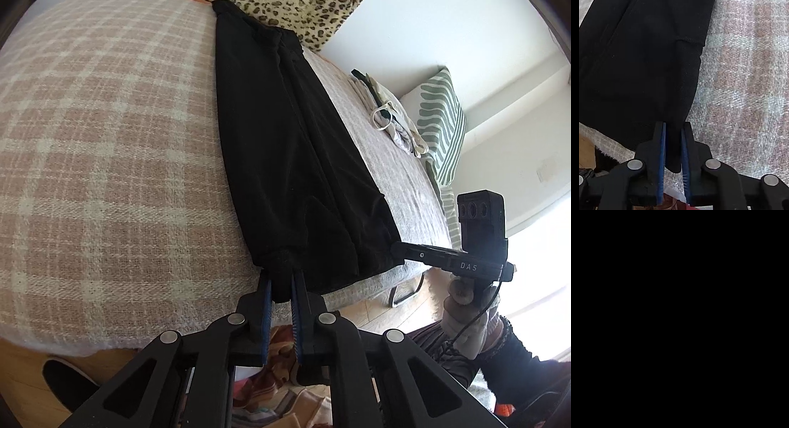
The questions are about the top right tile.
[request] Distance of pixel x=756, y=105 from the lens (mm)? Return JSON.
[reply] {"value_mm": 109}
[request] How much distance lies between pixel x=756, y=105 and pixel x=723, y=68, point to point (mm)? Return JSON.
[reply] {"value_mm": 34}
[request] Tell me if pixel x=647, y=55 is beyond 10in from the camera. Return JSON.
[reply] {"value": false}
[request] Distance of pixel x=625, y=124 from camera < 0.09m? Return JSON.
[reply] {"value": false}
